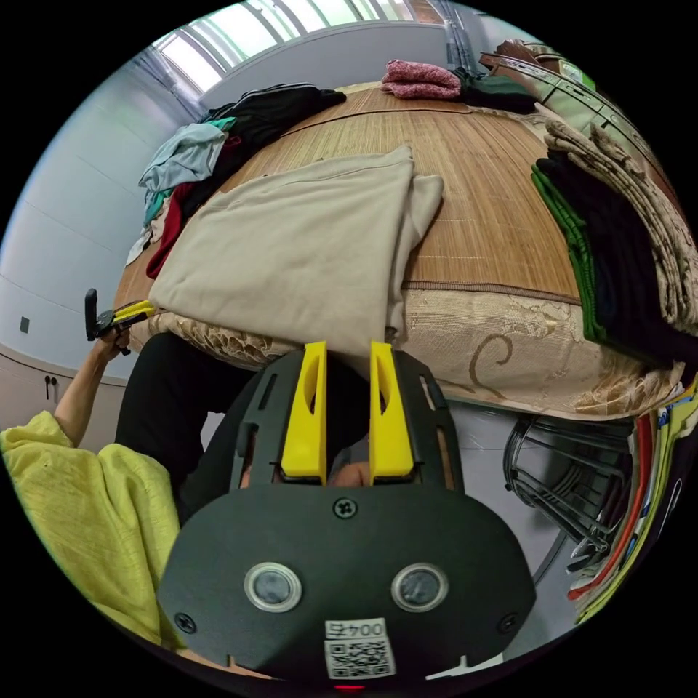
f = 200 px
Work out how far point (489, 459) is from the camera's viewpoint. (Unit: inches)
~27.8in

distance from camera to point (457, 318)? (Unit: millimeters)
~232mm

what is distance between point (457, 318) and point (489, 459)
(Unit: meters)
~0.843m

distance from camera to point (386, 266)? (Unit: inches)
~8.5in

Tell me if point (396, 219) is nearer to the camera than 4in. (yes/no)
no

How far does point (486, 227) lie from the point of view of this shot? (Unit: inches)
~9.4in

